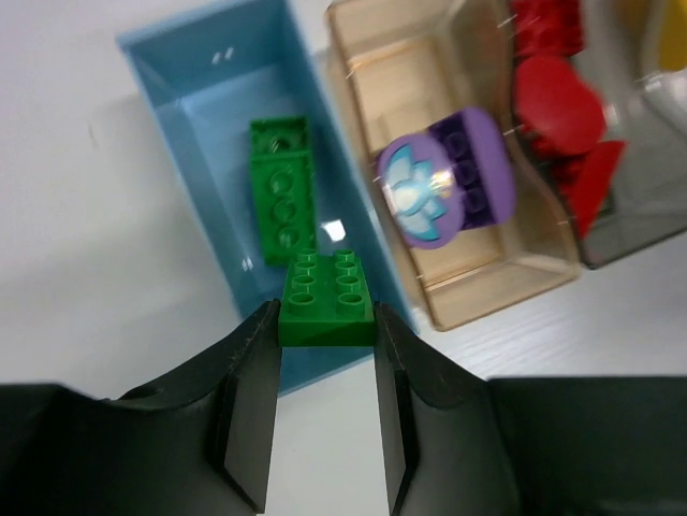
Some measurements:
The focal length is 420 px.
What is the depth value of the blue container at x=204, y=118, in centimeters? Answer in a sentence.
The blue container at x=204, y=118 has a depth from the camera of 24.3 cm.
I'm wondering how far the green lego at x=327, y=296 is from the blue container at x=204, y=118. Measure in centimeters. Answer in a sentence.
The distance separating the blue container at x=204, y=118 and the green lego at x=327, y=296 is roughly 15.3 cm.
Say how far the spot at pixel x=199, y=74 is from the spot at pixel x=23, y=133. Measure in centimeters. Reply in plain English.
Straight-line distance, the spot at pixel x=199, y=74 to the spot at pixel x=23, y=133: 10.9 cm.
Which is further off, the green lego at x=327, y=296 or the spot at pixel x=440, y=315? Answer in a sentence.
Of the green lego at x=327, y=296 and the spot at pixel x=440, y=315, the one with the larger depth is the spot at pixel x=440, y=315.
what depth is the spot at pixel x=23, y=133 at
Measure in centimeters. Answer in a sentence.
The scene depth at the spot at pixel x=23, y=133 is 23.5 cm.
